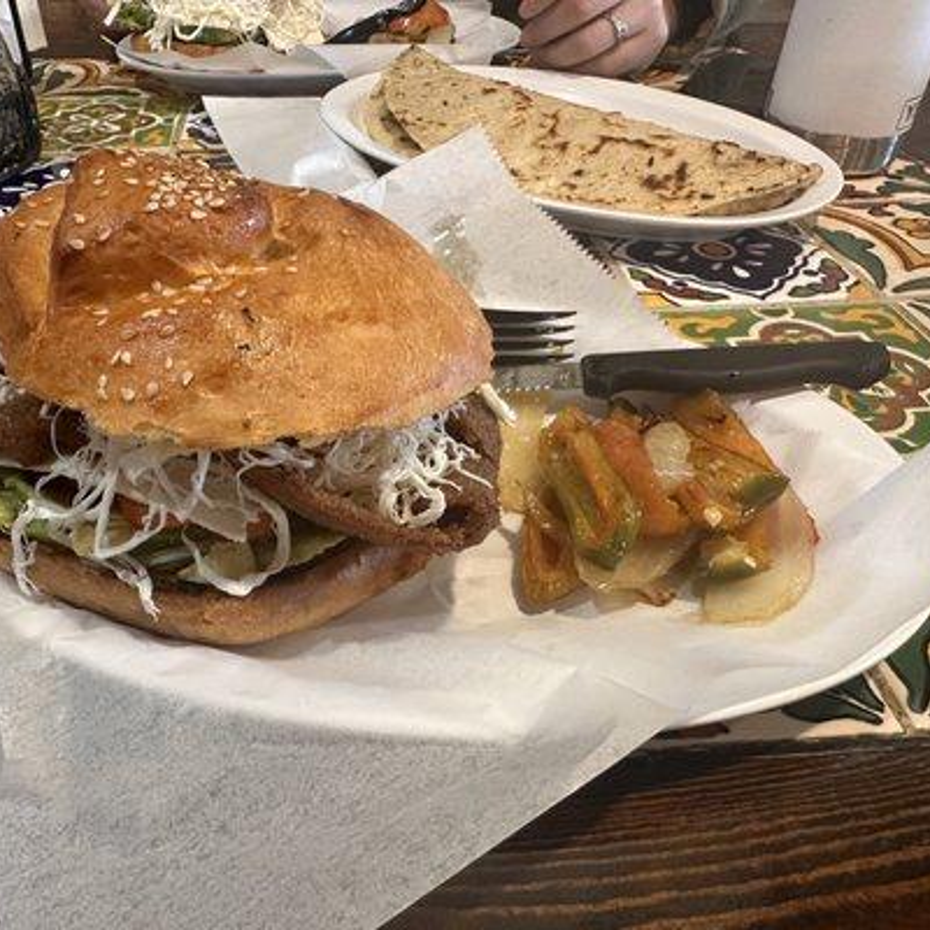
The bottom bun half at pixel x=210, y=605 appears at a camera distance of thirty-five centimetres.
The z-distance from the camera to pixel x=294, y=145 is sixty-nine centimetres.
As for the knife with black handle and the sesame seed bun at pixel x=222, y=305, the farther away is the knife with black handle.
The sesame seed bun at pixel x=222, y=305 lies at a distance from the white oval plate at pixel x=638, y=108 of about forty-five centimetres.
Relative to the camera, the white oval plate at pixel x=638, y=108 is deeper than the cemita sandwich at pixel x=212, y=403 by forty centimetres.
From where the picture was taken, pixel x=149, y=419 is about thirty-four centimetres away.
